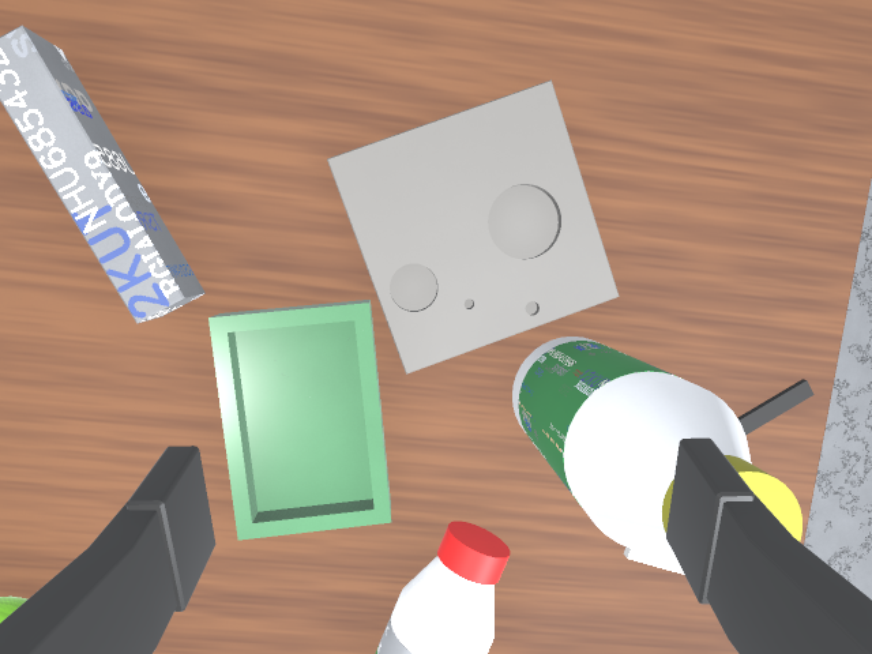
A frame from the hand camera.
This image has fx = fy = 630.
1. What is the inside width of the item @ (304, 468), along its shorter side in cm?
5.4
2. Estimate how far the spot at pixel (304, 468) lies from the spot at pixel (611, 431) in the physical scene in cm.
15.4
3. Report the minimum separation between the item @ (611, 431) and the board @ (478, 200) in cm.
1.0
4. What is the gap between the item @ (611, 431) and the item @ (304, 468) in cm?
6.2
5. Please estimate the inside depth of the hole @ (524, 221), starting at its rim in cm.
0.5
